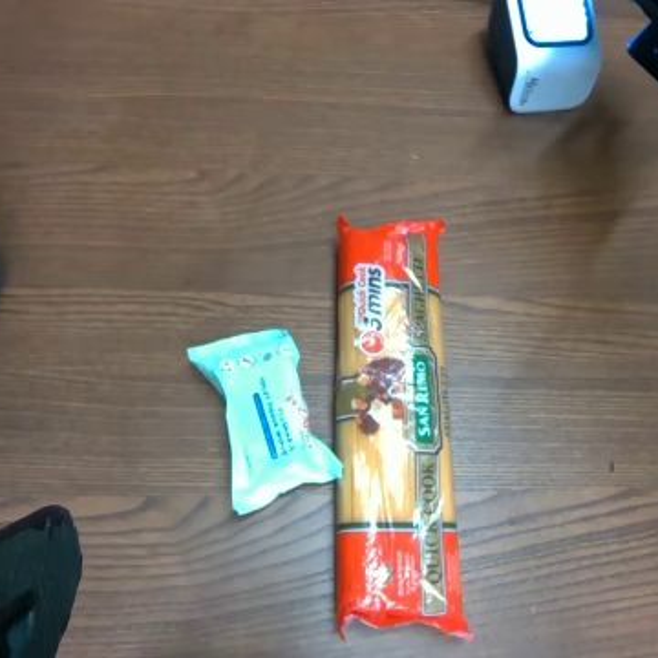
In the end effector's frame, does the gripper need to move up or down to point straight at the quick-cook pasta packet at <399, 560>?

down

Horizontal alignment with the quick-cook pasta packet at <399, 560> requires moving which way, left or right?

right

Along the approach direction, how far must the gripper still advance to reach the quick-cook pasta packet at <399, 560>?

8.3in

